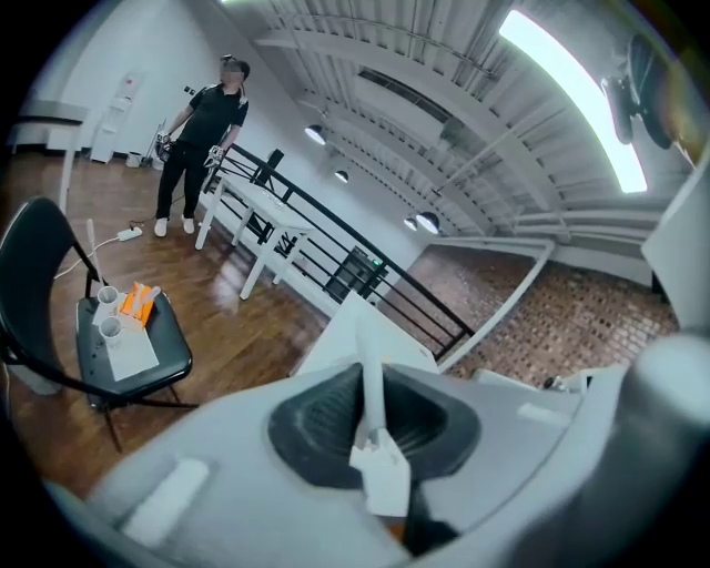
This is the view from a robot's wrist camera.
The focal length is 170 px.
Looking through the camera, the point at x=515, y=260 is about 1.92 m away.
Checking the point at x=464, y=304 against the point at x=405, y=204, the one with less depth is the point at x=464, y=304.
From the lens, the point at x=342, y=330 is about 0.51 m away.
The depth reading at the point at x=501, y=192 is 1.73 m.
